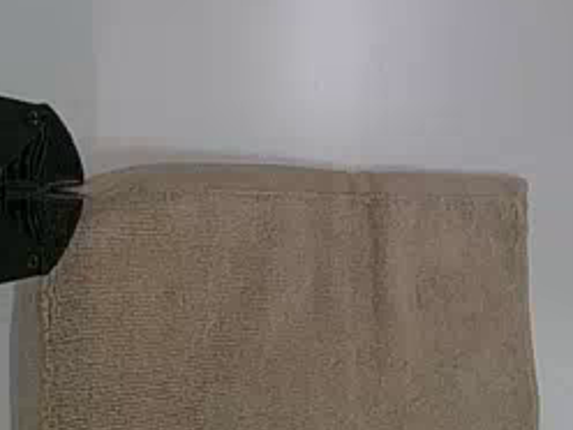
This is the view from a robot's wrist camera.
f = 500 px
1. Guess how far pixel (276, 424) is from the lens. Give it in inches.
It's roughly 10.0 inches from the lens.
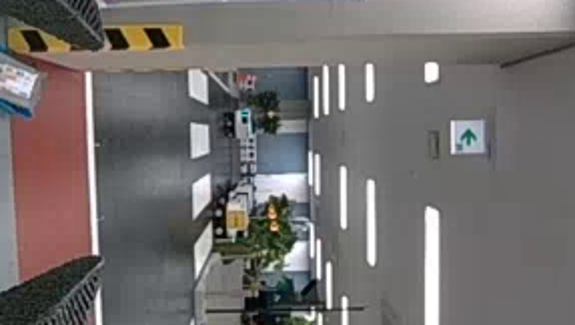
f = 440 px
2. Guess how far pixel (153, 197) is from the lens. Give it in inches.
It's roughly 172.7 inches from the lens.
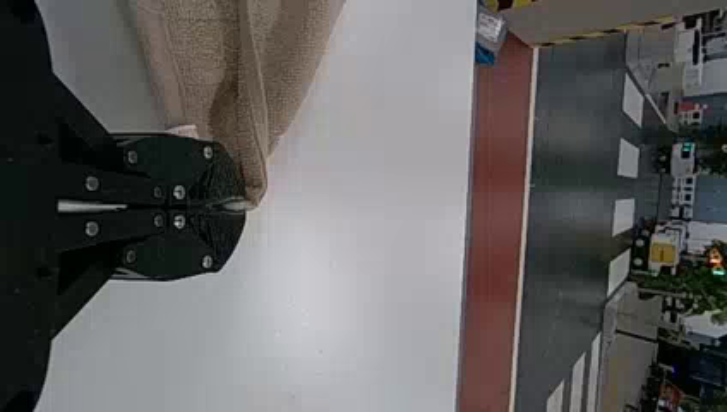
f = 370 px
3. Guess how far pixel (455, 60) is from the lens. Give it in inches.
It's roughly 16.6 inches from the lens.
